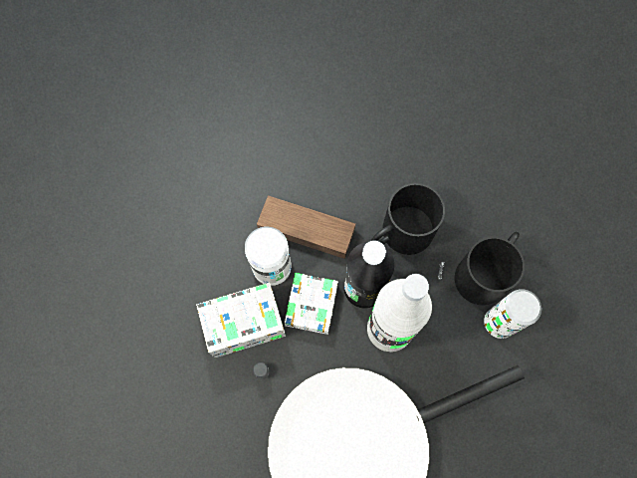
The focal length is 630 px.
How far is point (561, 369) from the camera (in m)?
1.016
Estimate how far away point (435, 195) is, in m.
1.007
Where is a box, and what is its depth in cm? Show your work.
Pixel: (240, 320)
Edge pixels: (203, 331), (277, 309)
Span in pixels = sqrt((277 - 203)**2 + (331 - 309)**2) = 77 px
True span ~ 11.8 cm
Depth = focal length * true span / span in pixels = 630 * 11.8 / 77 = 96.5 cm
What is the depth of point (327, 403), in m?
0.998
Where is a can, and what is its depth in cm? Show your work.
Pixel: (268, 255)
Edge pixels: (248, 259), (287, 252)
Span in pixels = sqrt((287 - 248)**2 + (259 - 252)**2) = 40 px
True span ~ 6.0 cm
Depth = focal length * true span / span in pixels = 630 * 6.0 / 40 = 94.5 cm
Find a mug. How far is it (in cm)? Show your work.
Pixel: (412, 217)
Edge pixels: (397, 251), (427, 186)
Span in pixels = sqrt((427 - 397)**2 + (251 - 186)**2) = 72 px
True span ~ 12.3 cm
Depth = focal length * true span / span in pixels = 630 * 12.3 / 72 = 107.6 cm
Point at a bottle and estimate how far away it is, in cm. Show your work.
Pixel: (367, 273)
Edge pixels: (347, 271), (390, 277)
Span in pixels = sqrt((390 - 347)**2 + (277 - 271)**2) = 43 px
True span ~ 6.3 cm
Depth = focal length * true span / span in pixels = 630 * 6.3 / 43 = 92.3 cm
